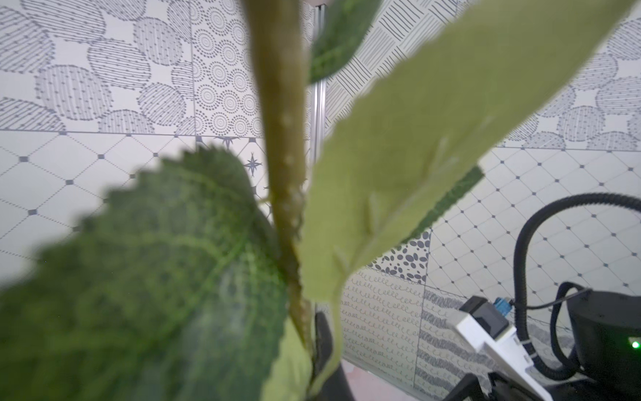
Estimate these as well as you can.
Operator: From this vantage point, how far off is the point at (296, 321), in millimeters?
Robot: ~79 mm
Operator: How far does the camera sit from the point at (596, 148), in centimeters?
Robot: ~46.3 cm
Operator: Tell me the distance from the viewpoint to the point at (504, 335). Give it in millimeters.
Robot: ~260 mm
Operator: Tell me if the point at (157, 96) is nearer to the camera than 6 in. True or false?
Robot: false
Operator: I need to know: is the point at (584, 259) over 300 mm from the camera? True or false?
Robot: true
